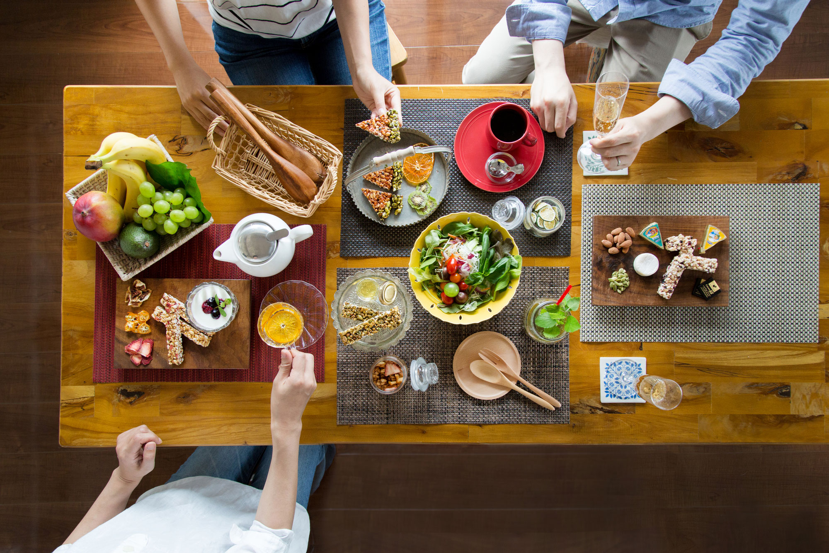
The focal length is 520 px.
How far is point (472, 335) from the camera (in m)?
0.984
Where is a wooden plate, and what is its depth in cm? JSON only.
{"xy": [641, 245], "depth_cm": 98.7}
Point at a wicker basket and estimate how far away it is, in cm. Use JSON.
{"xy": [114, 247], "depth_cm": 95.3}
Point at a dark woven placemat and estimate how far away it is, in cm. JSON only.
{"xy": [442, 353], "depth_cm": 99.2}
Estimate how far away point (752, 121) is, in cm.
100.5
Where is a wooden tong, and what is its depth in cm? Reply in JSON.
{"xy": [272, 147], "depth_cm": 94.7}
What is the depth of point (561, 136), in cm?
99.4
